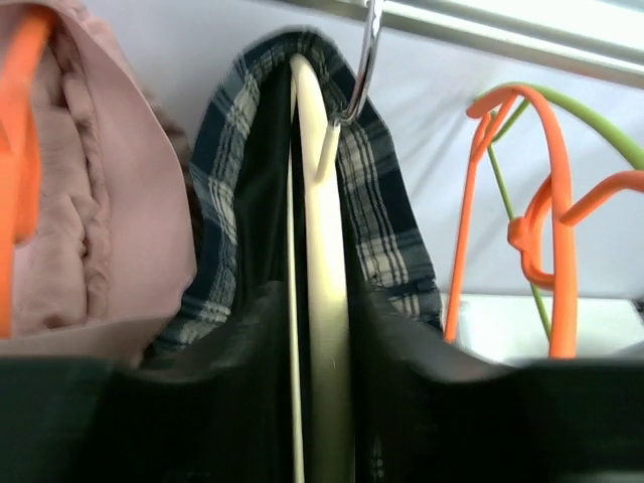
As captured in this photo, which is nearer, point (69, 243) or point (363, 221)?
point (363, 221)

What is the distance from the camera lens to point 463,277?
2.159 ft

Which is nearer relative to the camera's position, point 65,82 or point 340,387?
point 340,387

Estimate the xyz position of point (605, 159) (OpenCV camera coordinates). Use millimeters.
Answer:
(330, -96, 444)

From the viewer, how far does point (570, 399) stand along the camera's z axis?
3.0cm

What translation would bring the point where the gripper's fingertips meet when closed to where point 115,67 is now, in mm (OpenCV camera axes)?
(-96, -100, 33)

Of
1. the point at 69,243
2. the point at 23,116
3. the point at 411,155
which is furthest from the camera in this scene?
the point at 411,155

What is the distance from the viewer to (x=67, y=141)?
19.0 cm

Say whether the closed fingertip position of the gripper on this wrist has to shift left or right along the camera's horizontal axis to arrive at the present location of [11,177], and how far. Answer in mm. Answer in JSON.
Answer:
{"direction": "left", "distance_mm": 103}

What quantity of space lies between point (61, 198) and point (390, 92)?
0.27 meters

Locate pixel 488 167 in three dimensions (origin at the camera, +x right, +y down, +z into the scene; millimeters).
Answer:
(190, -86, 440)

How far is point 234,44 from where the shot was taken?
0.29 metres

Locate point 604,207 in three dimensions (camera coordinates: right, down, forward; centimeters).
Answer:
(38.7, -4.7, 52.3)

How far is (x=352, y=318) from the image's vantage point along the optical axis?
4.42 inches

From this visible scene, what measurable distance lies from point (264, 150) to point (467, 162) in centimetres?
33.6

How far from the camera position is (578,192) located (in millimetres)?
491

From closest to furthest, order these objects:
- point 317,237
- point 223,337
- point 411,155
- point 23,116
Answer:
point 223,337, point 317,237, point 23,116, point 411,155

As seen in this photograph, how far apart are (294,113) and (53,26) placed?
118 mm

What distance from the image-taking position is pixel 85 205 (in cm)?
19.1

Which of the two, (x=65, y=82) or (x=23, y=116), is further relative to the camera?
(x=65, y=82)

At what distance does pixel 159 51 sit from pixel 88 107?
12.6 centimetres

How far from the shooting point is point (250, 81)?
0.16 m

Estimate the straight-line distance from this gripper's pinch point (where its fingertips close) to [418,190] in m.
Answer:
0.34

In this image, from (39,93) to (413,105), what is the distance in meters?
0.29

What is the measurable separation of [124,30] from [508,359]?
2.240ft

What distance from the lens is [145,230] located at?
0.20m

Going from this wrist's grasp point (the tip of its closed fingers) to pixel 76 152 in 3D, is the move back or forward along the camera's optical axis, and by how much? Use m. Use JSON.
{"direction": "forward", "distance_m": 0.046}
